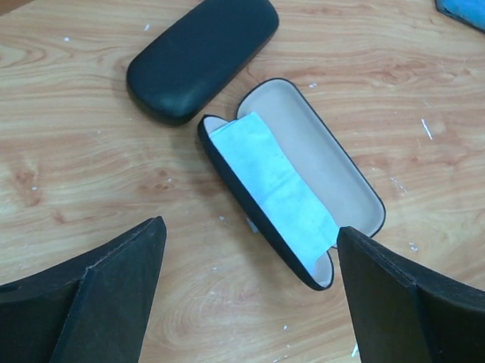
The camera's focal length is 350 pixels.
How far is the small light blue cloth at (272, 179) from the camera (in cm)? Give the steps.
Real size ≈ 13.4 cm
Edges: (230, 122), (325, 250)
Size in pixels = sqrt((325 - 230)^2 + (250 - 122)^2) = 159 px
Depth = focal length * real size / size in pixels = 350 * 13.4 / 159 = 29.5 cm
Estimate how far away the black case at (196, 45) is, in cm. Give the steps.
Real size ≈ 6.1 cm
Edges: (175, 23), (230, 81)
Size in pixels = sqrt((230 - 175)^2 + (81 - 23)^2) = 80 px
Depth = focal length * real size / size in pixels = 350 * 6.1 / 80 = 26.7 cm
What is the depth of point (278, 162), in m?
0.295
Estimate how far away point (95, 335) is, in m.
0.085
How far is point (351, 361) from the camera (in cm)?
29.6
